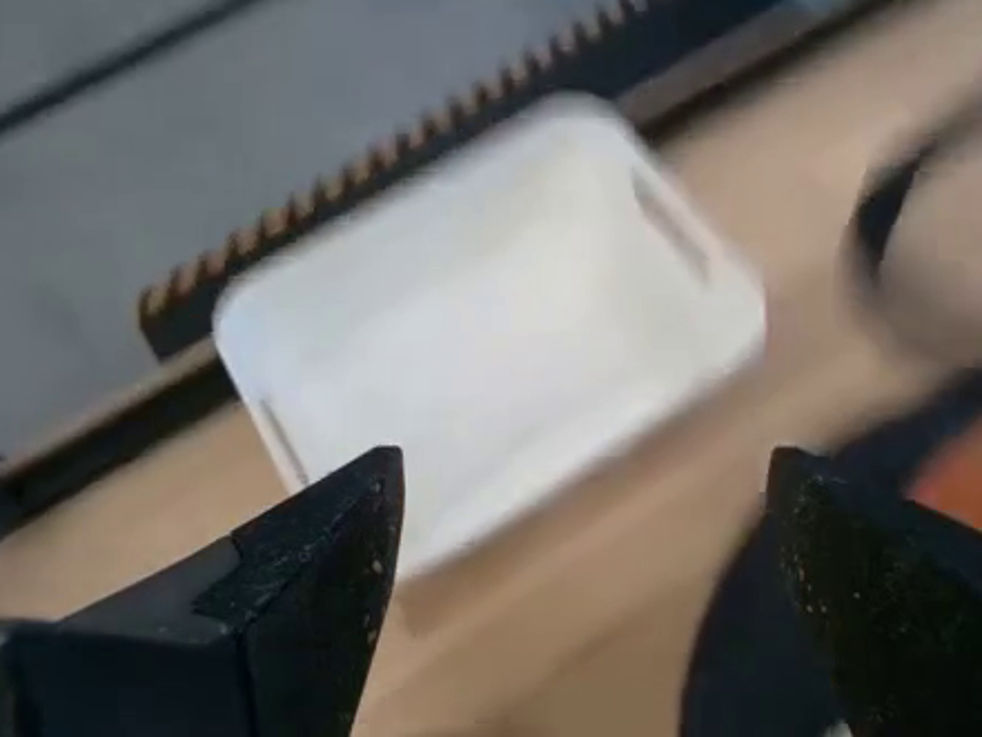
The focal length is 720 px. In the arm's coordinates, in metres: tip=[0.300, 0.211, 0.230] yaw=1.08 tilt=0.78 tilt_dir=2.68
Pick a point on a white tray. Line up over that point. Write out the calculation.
White tray: at (491, 319)
Going straight down, the gripper lands at: (555, 613)
Gap right in the image ≈ -0.031 m
Gap up in the image ≈ 0.145 m
Image right, in the arm's axes = (cos(yaw), sin(yaw)) = (cos(1.08), sin(1.08)) = (0.471, 0.882)
Image up, in the arm's axes = (-sin(yaw), cos(yaw)) = (-0.882, 0.471)
Move = gap right * image right + gap up * image up = -0.031 * (0.471, 0.882) + 0.145 * (-0.882, 0.471) = (-0.142, 0.041) m
Target = tip + move = (0.300, 0.211) + (-0.142, 0.041) = (0.158, 0.252) m
Length of the move = sqrt((-0.142)^2 + 0.041^2) = 0.148 m
Lined up to begin with (within 0.02 m)? 0.148 >= 0.02, so no
